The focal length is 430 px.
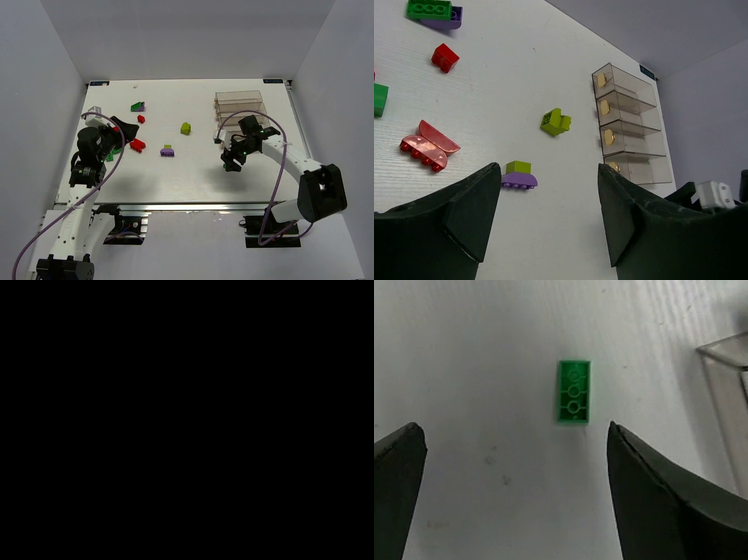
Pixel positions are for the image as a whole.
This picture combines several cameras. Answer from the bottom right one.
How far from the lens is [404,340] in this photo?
23.0 centimetres

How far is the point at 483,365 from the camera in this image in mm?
231

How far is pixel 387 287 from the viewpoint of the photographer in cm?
22.3

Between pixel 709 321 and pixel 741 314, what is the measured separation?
1.6cm

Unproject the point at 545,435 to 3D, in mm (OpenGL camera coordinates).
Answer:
(-9, -9, -241)

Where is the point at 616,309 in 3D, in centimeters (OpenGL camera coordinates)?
(2.8, 5.7, -22.0)

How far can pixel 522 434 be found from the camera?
0.791 feet

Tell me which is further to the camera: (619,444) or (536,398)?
(536,398)

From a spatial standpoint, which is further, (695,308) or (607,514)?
(607,514)

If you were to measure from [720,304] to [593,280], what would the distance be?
65 mm

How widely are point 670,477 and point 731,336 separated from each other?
0.148 m

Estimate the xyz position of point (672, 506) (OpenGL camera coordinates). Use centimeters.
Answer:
(2.1, -1.6, -8.3)

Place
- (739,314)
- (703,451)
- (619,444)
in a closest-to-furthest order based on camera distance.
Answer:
(619,444) < (739,314) < (703,451)

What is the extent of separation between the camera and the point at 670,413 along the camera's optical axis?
0.233 meters

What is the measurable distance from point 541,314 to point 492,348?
0.032 meters

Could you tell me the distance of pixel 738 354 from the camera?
0.183m

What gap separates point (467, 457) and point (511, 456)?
2.6cm

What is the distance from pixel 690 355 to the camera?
0.225 metres

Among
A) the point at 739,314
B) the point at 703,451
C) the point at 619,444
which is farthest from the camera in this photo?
the point at 703,451

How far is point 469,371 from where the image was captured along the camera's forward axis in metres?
0.233

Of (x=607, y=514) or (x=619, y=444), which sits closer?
(x=619, y=444)

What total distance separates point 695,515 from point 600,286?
164 millimetres

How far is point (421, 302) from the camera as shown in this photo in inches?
8.82
